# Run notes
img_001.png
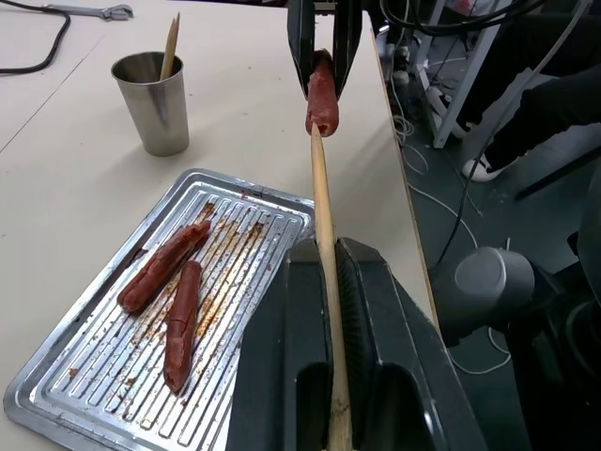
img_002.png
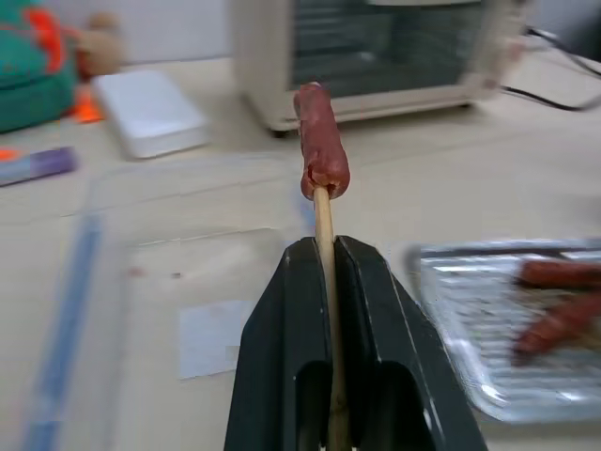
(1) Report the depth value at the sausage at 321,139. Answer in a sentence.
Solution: From where the picture was taken, the sausage at 321,139 is about 4.8 inches away.
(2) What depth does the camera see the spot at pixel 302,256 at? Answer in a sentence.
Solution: The distance from the camera to the spot at pixel 302,256 is 3.1 inches.
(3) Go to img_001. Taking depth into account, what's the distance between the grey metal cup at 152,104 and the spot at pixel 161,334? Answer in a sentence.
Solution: In the real scene, the grey metal cup at 152,104 and the spot at pixel 161,334 are separated by 8.3 inches, point to point.
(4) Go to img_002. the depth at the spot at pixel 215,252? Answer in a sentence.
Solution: The depth of the spot at pixel 215,252 is 11.0 inches.
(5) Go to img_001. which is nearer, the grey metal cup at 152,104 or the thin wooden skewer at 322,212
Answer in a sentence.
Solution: From the camera's viewpoint, the closer of the grey metal cup at 152,104 and the thin wooden skewer at 322,212 is the thin wooden skewer.
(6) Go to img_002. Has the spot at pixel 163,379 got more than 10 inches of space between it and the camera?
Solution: no
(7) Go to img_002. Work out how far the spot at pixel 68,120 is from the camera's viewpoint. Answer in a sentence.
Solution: Along the camera's viewing axis, the spot at pixel 68,120 is 17.3 inches out.
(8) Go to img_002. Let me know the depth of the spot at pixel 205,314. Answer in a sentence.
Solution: The spot at pixel 205,314 sits 9.3 inches from the camera.
